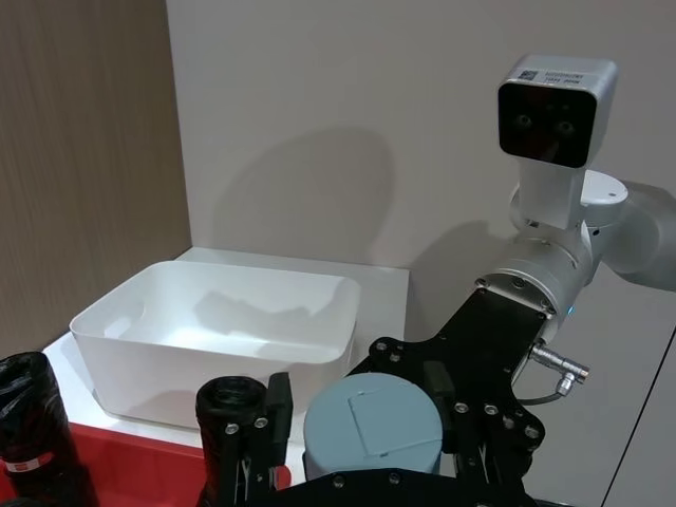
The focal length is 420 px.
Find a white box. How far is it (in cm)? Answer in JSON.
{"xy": [184, 324], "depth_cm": 61.5}
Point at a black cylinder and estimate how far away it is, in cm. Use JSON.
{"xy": [45, 472], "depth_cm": 31.2}
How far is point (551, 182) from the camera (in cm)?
21.4
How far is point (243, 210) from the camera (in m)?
0.879
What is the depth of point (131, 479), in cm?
36.4
